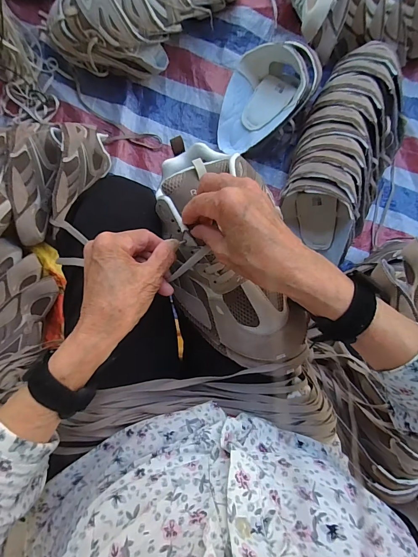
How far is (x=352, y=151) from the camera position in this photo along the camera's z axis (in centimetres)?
65.8

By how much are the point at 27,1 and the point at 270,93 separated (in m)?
0.637

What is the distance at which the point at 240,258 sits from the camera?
25.9 cm

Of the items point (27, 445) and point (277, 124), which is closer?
point (27, 445)

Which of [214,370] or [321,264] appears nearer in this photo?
[321,264]

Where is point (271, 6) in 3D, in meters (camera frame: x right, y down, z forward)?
(0.167, -0.725, 0.832)

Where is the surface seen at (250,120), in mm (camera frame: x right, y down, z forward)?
(105, -400, 790)

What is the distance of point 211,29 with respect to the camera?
800 millimetres

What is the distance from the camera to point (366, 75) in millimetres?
717

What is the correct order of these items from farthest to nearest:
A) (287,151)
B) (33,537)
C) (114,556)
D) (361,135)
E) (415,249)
(287,151) > (361,135) > (415,249) > (33,537) > (114,556)

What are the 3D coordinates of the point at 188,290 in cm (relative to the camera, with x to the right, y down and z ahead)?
(-2.4, 1.5, 36.5)

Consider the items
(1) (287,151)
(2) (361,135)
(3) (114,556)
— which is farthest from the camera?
(1) (287,151)

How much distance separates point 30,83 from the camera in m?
0.756

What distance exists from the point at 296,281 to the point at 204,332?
15.5cm

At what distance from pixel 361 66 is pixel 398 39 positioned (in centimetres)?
16.5

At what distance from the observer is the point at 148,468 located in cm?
27.2

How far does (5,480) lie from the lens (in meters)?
0.238

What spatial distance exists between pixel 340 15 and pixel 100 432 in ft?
3.158

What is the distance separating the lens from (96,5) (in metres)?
0.624

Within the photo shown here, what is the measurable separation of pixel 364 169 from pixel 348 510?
643 millimetres

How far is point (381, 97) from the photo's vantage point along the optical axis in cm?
70.4

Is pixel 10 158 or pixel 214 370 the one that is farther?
pixel 10 158

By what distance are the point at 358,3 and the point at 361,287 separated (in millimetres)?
813
